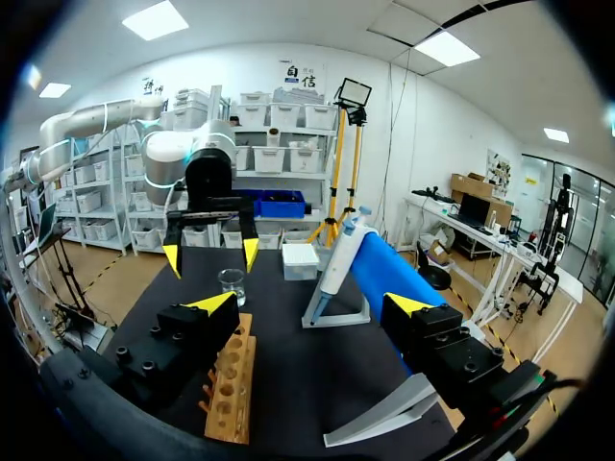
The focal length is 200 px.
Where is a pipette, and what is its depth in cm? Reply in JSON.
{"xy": [335, 263], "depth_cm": 29.1}
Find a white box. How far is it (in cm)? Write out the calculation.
Position in the image: (299, 256)
Opposite edges: (282, 261), (319, 261)
Span in the image = 319 - 282 = 37 px
True span ~ 10.8 cm
Depth = focal length * true span / span in the image = 200 * 10.8 / 37 = 58.4 cm
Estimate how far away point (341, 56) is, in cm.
189.0
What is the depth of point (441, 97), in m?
2.22
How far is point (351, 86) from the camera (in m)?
1.38
